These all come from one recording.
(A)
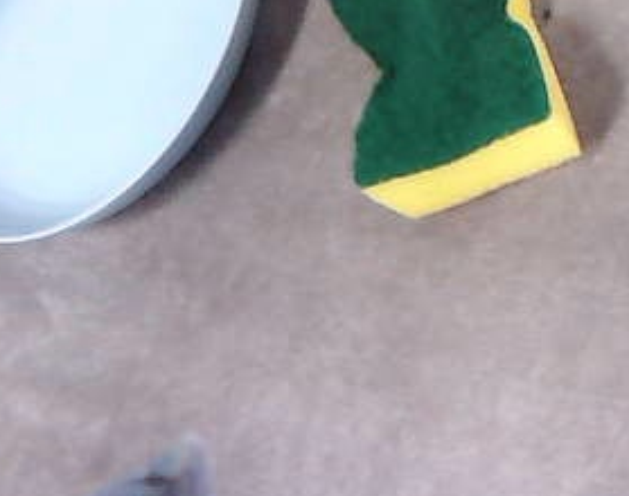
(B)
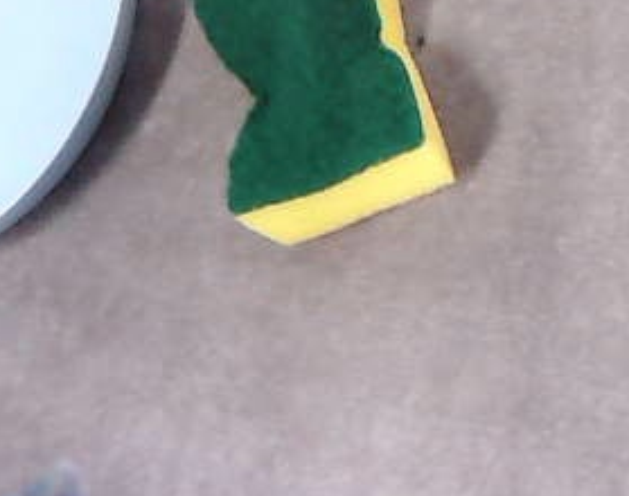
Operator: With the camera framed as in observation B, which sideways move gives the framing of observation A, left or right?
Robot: left
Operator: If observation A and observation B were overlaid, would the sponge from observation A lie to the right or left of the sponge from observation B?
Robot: right
